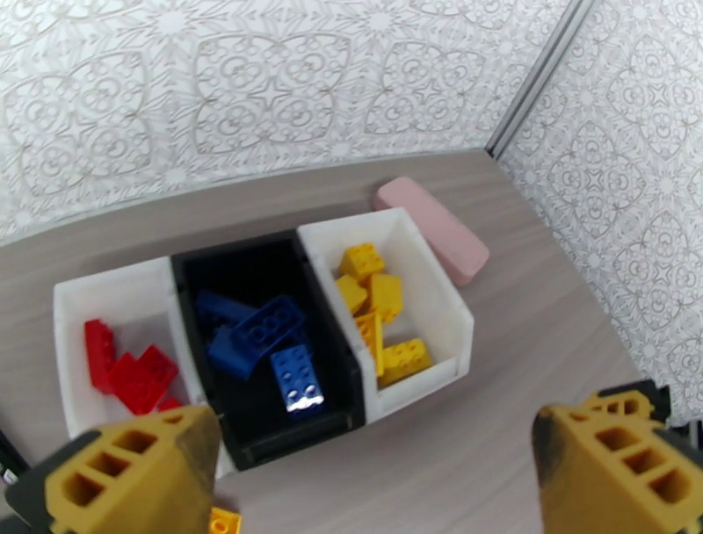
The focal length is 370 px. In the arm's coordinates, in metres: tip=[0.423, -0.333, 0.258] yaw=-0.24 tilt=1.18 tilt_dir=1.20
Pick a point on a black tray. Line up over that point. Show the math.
Black tray: at (237, 256)
Going straight down, the gripper lands at: (288, 478)
Error right in the image ≈ -0.069 m
Error up in the image ≈ 0.173 m
Image right, in the arm's axes = (cos(yaw), sin(yaw)) = (cos(-0.24), sin(-0.24)) = (0.971, -0.238)
Image up, in the arm's axes = (-sin(yaw), cos(yaw)) = (0.238, 0.971)
Move = error right * image right + error up * image up = -0.069 * (0.971, -0.238) + 0.173 * (0.238, 0.971) = (-0.026, 0.184) m
Target = tip + move = (0.423, -0.333) + (-0.026, 0.184) = (0.397, -0.149) m
Length of the move = sqrt((-0.026)^2 + 0.184^2) = 0.186 m
Lined up to begin with (within 0.02 m)? 0.186 >= 0.02, so no
